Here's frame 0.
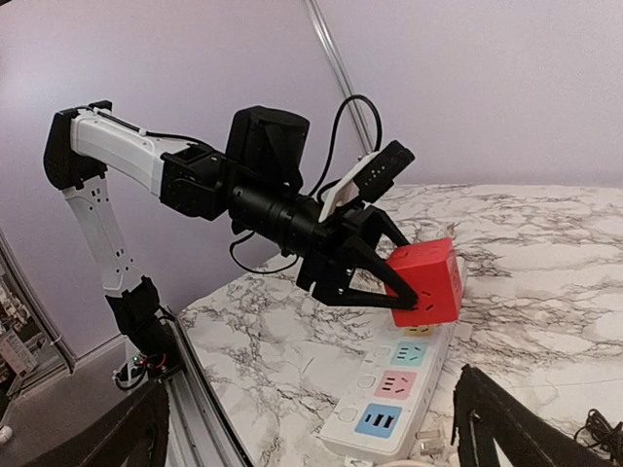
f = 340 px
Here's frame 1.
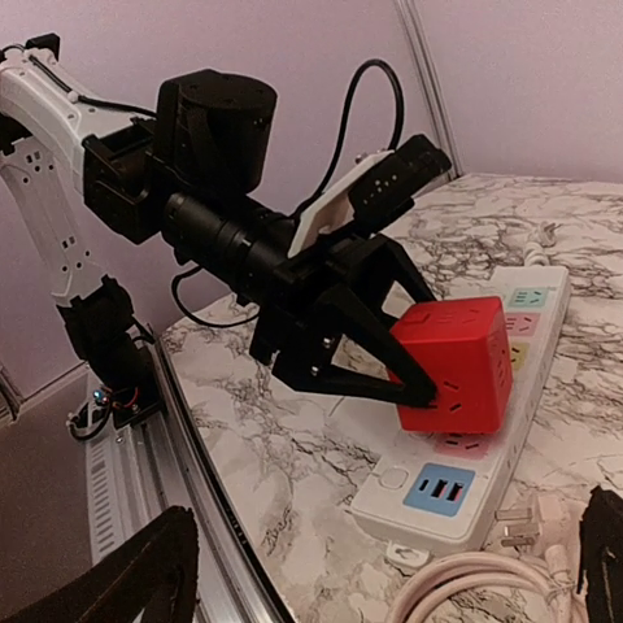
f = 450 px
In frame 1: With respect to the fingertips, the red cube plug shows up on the right side of the frame.
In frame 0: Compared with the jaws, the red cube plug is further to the right in the image.
